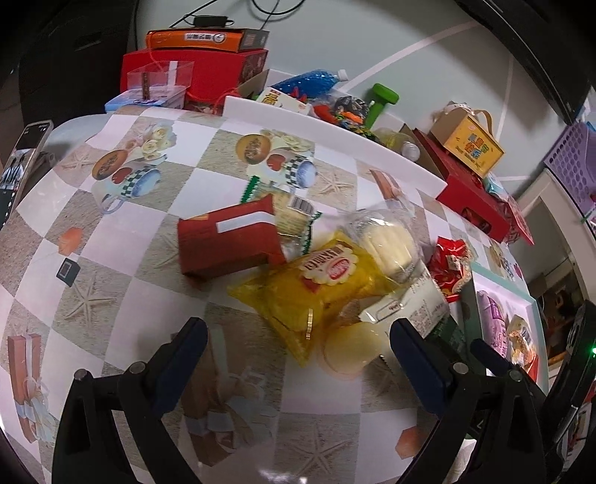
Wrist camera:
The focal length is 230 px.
Q: Say the depth of the surface at x=212, y=416.
A: Approximately 110 millimeters.
Q: the surface at x=165, y=376 vs the surface at x=322, y=227, which is further away
A: The surface at x=322, y=227.
Q: is the surface at x=169, y=395 closer than 40 millimeters to the camera
A: No.
Q: How far does the surface at x=462, y=152 sit from the surface at x=169, y=395?
A: Approximately 731 millimeters.
Q: Checking: how far is the surface at x=170, y=306 from my camera right now?
A: Approximately 138 millimeters.
